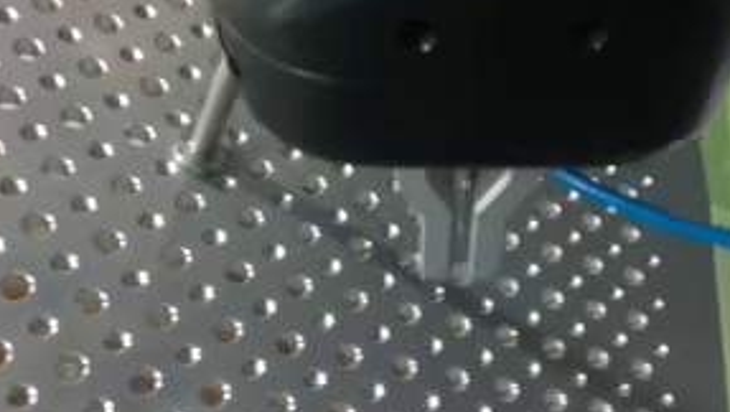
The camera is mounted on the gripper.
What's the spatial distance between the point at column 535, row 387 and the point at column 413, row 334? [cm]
Around 5.0 cm.
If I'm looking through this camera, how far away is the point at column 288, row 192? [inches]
Around 10.7 in.
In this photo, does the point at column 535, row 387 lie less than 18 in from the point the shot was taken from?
Yes.
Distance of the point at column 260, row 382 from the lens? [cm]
Around 23.7 cm.
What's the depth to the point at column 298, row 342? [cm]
Around 24.8 cm.
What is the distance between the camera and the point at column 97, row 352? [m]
Around 0.224 m.
